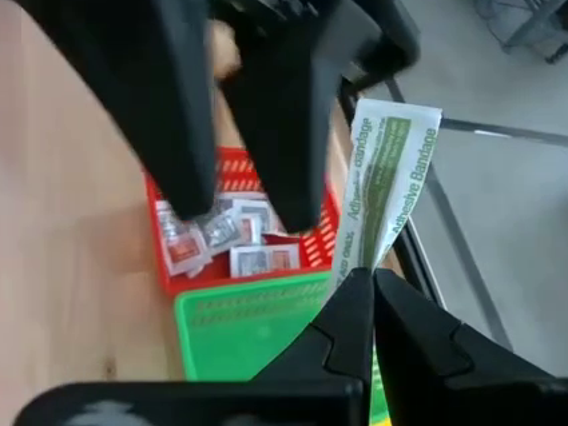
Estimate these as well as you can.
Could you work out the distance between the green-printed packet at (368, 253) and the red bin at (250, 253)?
~26.8 cm
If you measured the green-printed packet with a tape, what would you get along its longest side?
~4.1 cm
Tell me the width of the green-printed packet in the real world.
~1.8 cm
